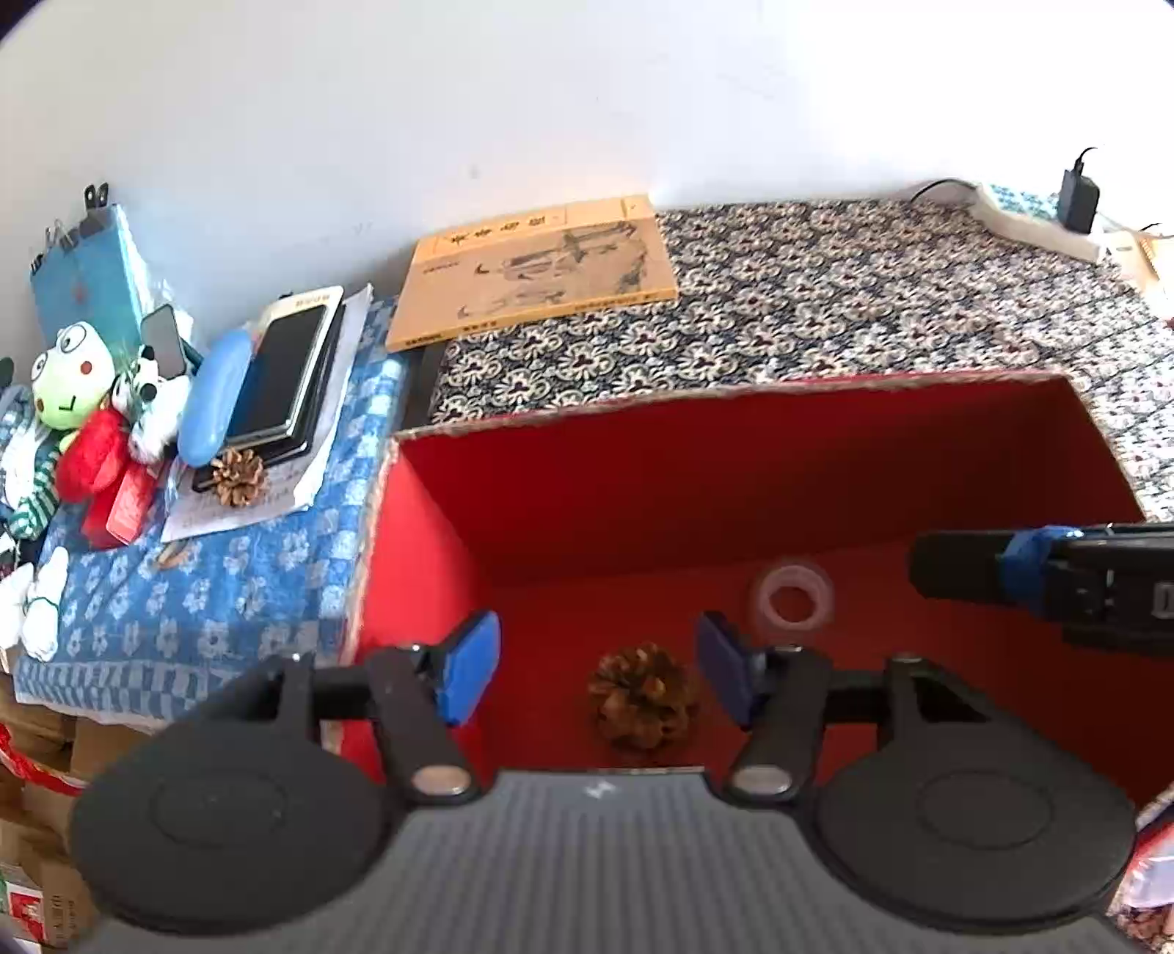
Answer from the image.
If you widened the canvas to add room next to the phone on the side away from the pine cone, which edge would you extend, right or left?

left

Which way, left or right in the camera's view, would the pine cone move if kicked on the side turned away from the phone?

left

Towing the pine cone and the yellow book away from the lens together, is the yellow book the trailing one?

no

